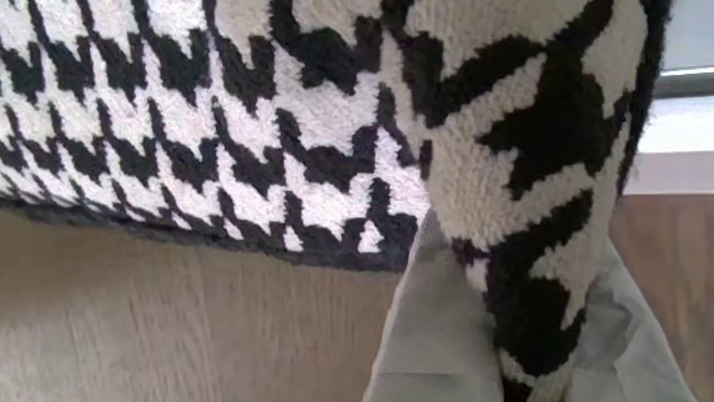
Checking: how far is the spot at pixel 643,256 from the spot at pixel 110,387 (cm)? Around 37.4 cm, point to point.
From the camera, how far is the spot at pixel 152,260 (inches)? Close to 19.7 in.
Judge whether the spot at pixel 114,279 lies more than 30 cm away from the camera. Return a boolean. true
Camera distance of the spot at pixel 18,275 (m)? Somewhere near 0.579 m.
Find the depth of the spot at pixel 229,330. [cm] It's about 47.5 cm away.
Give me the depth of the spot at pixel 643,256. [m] Its depth is about 0.328 m.
